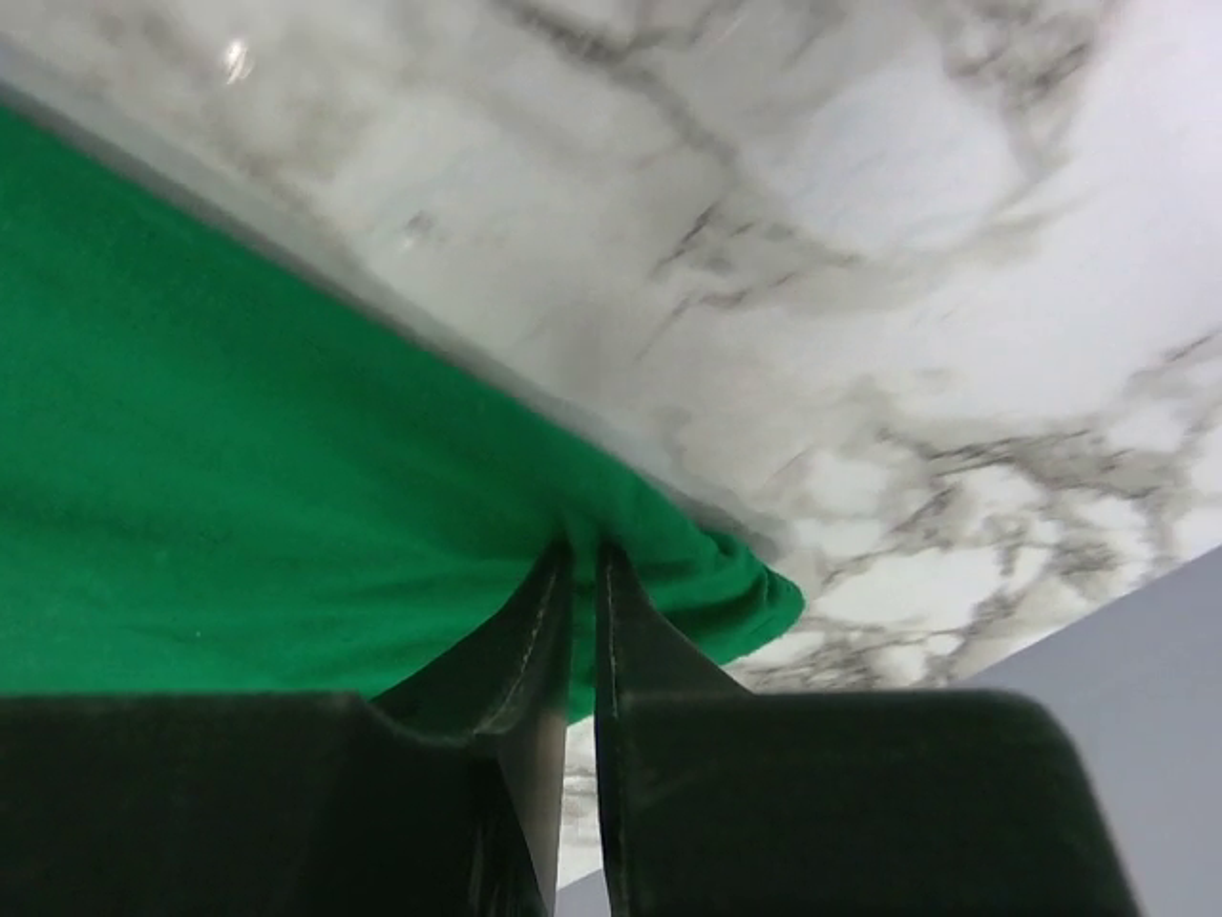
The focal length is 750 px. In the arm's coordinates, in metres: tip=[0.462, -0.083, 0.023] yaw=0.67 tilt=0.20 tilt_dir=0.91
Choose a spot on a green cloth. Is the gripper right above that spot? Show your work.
Green cloth: pixel (260, 495)
Where the gripper would land: (581, 543)
Error right in the picture ~ -0.054 m
Error up in the picture ~ 0.026 m
Picture right, in the arm's axes = (cos(yaw), sin(yaw)) = (cos(0.67), sin(0.67)) = (0.784, 0.621)
Picture up, in the arm's axes = (-sin(yaw), cos(yaw)) = (-0.621, 0.784)
Move = error right * picture right + error up * picture up = -0.054 * (0.784, 0.621) + 0.026 * (-0.621, 0.784) = (-0.058, -0.013) m
Goal = tip + move = (0.462, -0.083) + (-0.058, -0.013) = (0.404, -0.096) m
Distance to move = sqrt((-0.058)**2 + (-0.013)**2) = 0.059 m
Lined up (within 0.02 m)? 0.059 >= 0.02, so no
